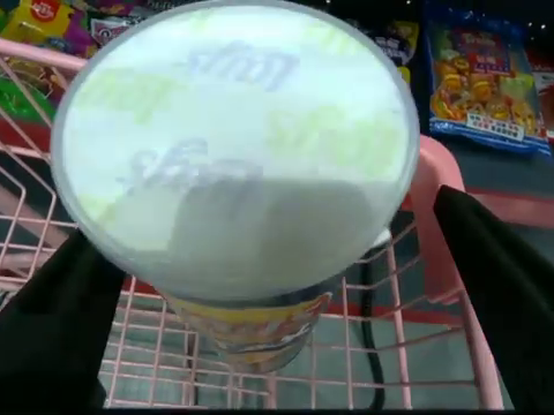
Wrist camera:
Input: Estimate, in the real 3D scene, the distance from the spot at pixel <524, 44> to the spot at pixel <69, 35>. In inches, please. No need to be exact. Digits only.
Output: 26
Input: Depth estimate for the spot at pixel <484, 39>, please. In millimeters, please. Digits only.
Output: 541
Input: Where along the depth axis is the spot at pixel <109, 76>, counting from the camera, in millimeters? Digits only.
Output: 82
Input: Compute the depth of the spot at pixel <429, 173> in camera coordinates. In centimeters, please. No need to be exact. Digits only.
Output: 18
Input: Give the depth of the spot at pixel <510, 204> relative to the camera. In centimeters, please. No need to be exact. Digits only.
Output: 47
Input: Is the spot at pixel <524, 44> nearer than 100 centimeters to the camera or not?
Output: Yes
